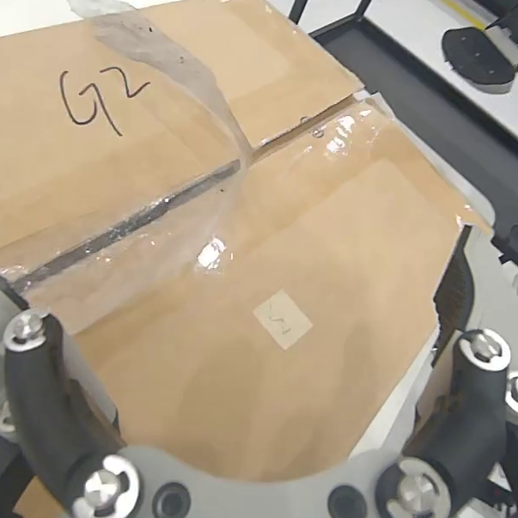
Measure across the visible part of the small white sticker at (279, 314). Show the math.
True size ≈ 2.1 cm
Edge pixels: (266, 299), (300, 338)
Size in the image = √((300 - 266)² + (338 - 299)²) = 52 px
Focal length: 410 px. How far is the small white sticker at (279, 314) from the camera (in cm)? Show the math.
Depth = focal length × true size / size in the image = 410 × 2.1 / 52 = 16.6 cm
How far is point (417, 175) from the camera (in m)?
0.251
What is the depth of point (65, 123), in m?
0.179
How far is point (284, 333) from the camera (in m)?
0.165
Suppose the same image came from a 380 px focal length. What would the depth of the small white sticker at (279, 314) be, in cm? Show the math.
Depth = focal length × true size / size in the image = 380 × 2.1 / 52 = 15.3 cm
